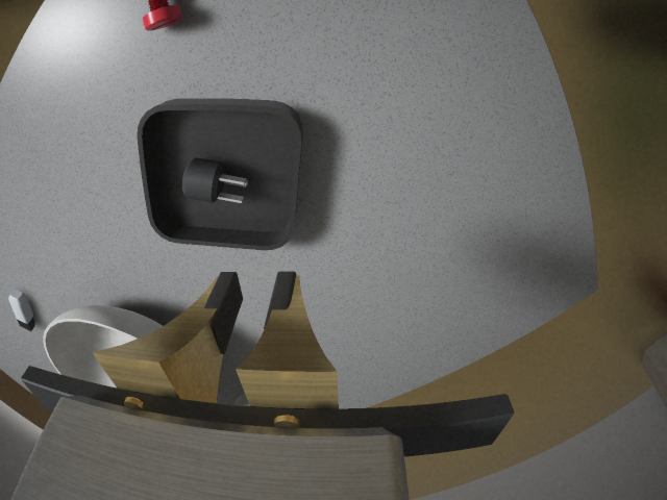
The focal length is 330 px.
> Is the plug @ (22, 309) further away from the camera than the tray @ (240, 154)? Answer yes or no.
Yes
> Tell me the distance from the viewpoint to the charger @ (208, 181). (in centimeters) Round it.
Depth: 18 centimeters.
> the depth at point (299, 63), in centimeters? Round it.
17 centimeters from the camera.
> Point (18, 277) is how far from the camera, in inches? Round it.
Around 10 inches.
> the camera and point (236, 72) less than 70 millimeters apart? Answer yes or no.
No
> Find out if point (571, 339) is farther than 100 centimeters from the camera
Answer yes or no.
Yes
